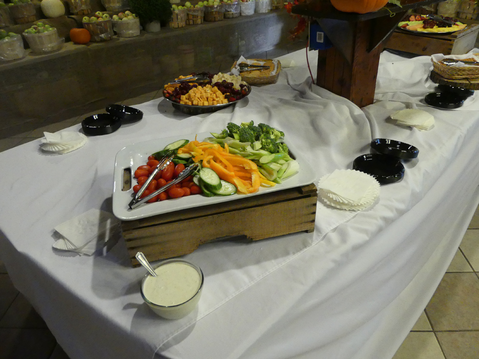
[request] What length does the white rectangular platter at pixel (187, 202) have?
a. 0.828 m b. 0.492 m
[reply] b
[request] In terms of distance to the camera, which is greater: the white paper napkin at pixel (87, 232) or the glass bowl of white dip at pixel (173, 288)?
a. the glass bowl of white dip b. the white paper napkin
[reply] b
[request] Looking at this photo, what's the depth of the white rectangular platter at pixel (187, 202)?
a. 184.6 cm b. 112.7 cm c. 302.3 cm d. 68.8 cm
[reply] b
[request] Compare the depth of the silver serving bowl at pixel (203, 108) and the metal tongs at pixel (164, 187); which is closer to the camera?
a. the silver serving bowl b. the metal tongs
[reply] b
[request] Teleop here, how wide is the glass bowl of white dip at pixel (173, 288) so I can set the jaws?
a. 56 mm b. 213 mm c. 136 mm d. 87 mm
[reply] c
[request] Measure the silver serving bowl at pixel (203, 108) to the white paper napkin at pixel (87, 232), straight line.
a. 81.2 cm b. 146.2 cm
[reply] a
